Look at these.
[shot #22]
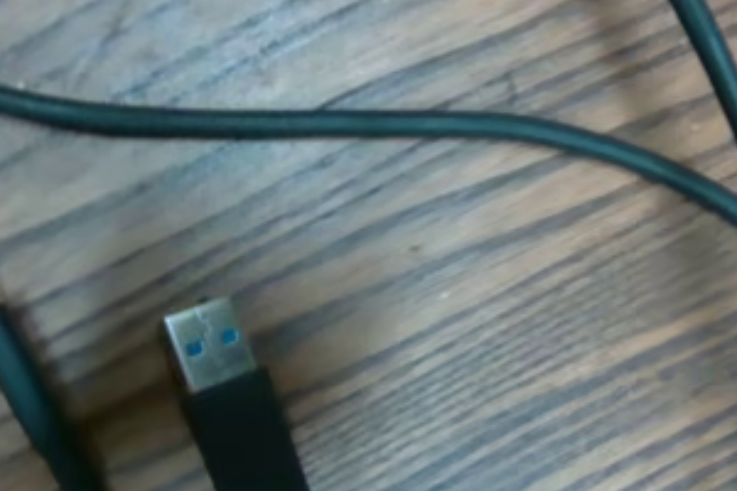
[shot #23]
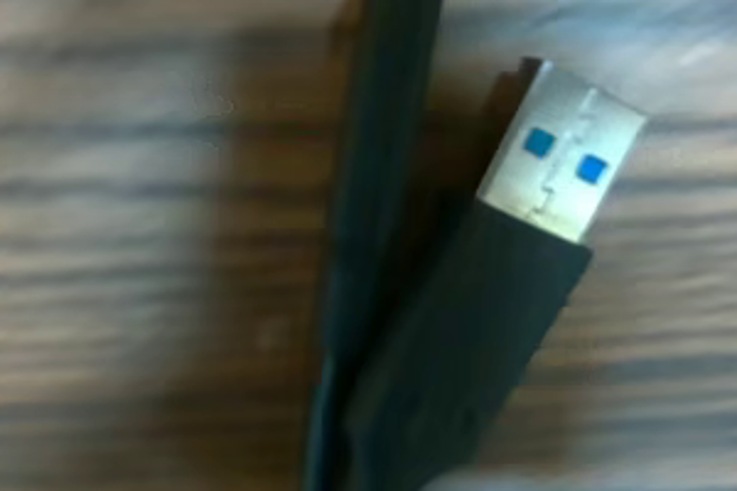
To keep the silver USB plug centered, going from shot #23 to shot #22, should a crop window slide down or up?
Down.
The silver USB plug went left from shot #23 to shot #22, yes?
Yes.
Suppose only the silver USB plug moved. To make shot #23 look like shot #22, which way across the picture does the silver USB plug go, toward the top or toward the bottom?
Toward the bottom.
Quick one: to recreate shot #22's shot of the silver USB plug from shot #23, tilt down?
No.
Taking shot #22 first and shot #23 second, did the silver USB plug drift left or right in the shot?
Right.
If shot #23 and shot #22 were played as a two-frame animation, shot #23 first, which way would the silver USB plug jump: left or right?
Left.
